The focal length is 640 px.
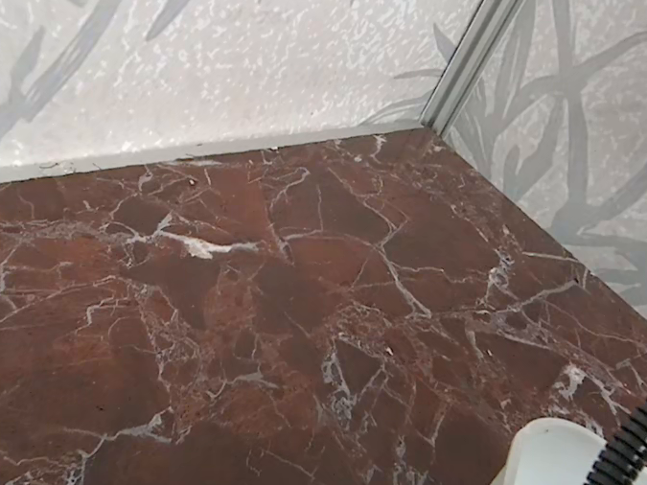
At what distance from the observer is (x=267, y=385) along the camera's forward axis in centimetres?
43.2

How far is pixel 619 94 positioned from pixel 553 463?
48.3cm

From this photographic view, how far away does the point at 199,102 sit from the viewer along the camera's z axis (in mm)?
608

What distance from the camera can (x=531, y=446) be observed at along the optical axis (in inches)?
16.40

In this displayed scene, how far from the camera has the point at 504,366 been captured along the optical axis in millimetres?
557

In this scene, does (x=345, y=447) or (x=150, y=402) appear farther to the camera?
(x=345, y=447)

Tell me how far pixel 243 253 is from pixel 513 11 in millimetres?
511

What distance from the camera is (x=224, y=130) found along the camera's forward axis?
65.3cm

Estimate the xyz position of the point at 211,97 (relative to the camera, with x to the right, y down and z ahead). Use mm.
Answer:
(-111, -131, 614)

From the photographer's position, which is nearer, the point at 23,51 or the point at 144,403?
the point at 144,403

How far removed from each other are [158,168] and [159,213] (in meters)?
0.058

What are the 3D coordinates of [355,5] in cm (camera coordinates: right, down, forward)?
(2.9, -23.1, 67.8)

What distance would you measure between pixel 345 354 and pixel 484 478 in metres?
0.122

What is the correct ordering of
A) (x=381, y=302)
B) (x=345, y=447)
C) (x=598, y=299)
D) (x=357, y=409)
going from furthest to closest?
(x=598, y=299), (x=381, y=302), (x=357, y=409), (x=345, y=447)

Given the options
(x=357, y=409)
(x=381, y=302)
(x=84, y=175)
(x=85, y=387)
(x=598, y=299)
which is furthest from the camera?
(x=598, y=299)

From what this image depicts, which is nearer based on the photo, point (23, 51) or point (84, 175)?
point (23, 51)

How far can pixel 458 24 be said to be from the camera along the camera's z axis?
828 mm

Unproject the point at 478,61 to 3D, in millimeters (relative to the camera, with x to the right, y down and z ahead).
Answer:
(194, -218, 858)

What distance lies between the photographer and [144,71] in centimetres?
54.1

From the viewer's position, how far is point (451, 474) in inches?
17.59

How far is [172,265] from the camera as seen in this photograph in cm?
47.4

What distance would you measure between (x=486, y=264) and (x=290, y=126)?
0.253 m

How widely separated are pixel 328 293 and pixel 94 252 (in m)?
0.187
